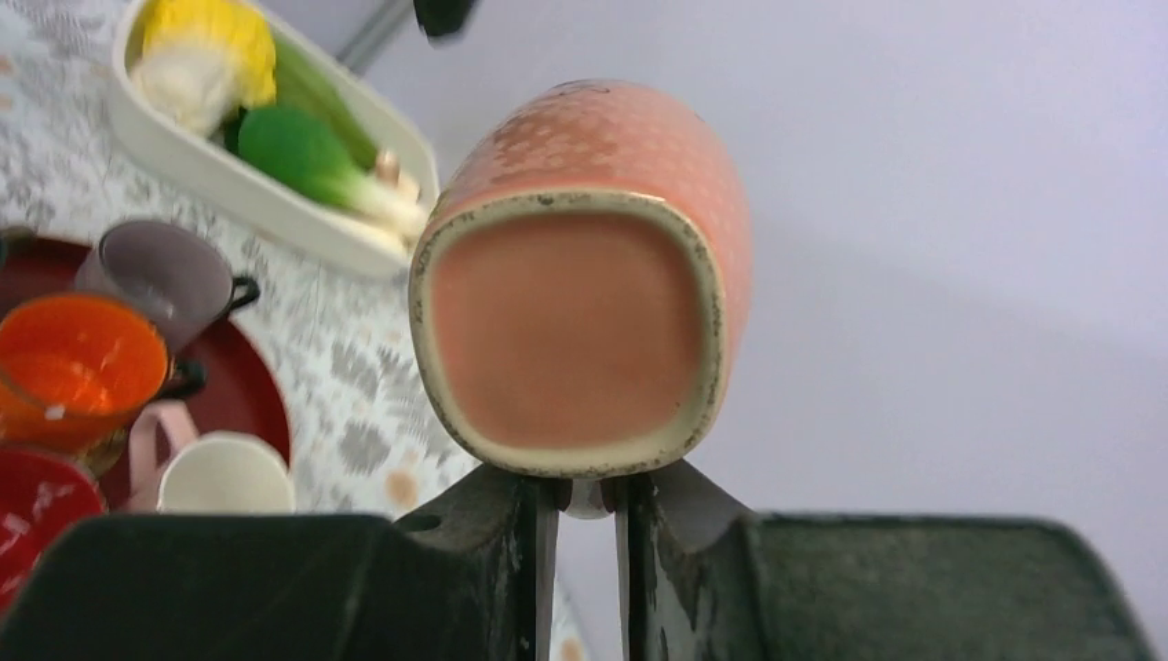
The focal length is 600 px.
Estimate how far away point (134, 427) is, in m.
0.382
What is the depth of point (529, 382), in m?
0.082
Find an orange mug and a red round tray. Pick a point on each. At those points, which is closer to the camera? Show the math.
Orange mug: at (87, 365), depth ≈ 41.4 cm
Red round tray: at (237, 405), depth ≈ 52.1 cm
Comparison: 41.4 < 52.1
Closer: orange mug
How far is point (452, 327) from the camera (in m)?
0.078
